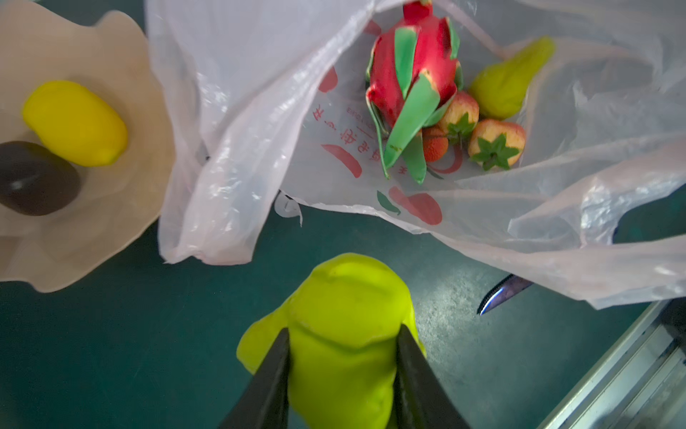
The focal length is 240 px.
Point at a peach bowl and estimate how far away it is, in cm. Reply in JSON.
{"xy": [111, 56], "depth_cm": 24.9}
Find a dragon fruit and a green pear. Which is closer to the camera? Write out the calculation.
Dragon fruit: at (411, 74), depth ~ 22.5 cm
Green pear: at (349, 297), depth ~ 9.1 cm
Depths: 9.1 < 22.5
Answer: green pear
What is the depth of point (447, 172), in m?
0.290
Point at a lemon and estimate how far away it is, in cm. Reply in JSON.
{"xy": [74, 122], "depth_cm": 22.6}
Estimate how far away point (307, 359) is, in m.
0.082
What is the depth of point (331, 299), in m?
0.091
